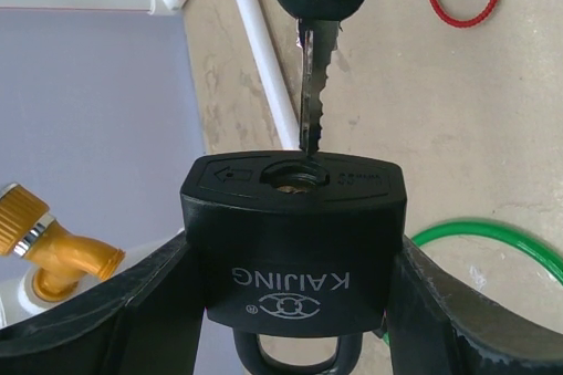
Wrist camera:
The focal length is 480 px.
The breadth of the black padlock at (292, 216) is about 52 millimetres.
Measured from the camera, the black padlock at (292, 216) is 109 millimetres away.
